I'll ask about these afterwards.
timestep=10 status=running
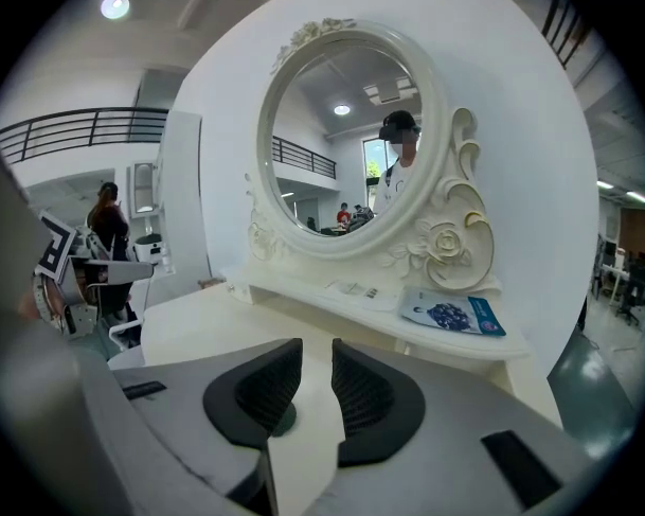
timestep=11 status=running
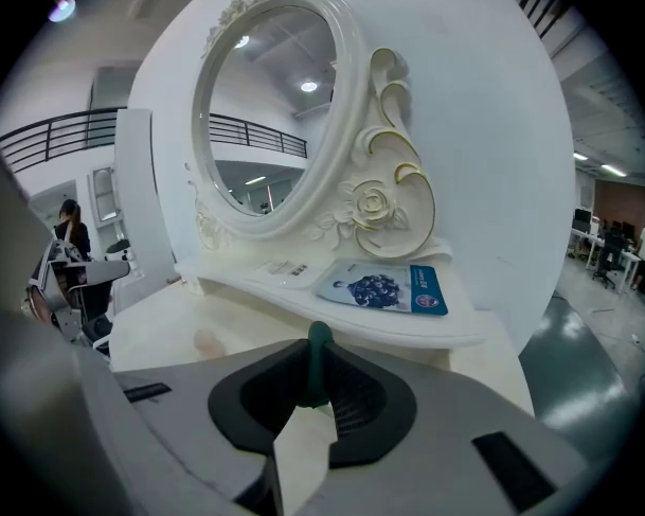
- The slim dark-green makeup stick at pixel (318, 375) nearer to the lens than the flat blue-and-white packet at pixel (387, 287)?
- yep
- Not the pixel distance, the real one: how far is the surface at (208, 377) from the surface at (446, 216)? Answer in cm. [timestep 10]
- Around 32.4 centimetres.
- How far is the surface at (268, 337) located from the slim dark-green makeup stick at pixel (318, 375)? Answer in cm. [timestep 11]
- Close to 18.4 centimetres.
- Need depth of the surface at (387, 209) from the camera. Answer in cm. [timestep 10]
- Maybe 26.6 centimetres.
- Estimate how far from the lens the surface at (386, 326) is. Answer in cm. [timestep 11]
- 13.4 centimetres, roughly.
